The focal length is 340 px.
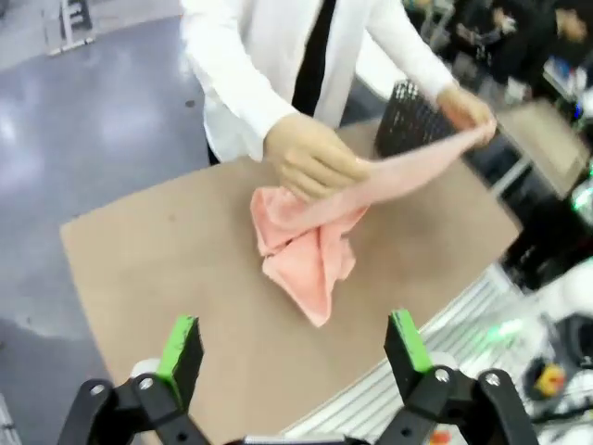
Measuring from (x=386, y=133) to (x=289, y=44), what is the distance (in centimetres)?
39.5

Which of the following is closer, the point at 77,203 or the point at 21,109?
the point at 77,203

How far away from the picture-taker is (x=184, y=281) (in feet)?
2.11

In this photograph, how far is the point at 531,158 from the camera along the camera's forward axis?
4.783 ft

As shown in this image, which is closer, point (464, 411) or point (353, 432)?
point (464, 411)

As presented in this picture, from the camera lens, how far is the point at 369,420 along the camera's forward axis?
0.70 metres

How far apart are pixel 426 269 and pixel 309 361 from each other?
1.249 ft

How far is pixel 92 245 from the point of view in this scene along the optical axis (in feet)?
2.07

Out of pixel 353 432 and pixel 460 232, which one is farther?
pixel 460 232

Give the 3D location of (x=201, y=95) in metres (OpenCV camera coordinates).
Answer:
(-0.666, -0.937, 2.203)

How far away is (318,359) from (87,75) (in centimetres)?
266.5

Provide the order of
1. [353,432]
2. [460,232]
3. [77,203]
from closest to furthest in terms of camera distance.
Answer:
[353,432] < [460,232] < [77,203]

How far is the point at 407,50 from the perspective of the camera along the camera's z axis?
0.70 metres

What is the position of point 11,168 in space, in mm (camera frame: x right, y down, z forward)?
(-1791, -377, 1551)

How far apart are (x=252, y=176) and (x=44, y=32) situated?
3288 millimetres

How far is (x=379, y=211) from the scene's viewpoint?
2.793 ft

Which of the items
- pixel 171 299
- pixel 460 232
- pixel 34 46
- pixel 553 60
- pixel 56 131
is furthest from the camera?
pixel 553 60

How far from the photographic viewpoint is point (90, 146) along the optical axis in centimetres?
176.9

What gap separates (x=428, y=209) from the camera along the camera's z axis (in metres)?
0.90

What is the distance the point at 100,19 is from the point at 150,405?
3.89 meters

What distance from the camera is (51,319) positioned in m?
1.25

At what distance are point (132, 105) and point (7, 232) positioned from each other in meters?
1.18

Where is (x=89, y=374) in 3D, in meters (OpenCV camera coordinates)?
(-0.909, 0.646, 1.190)
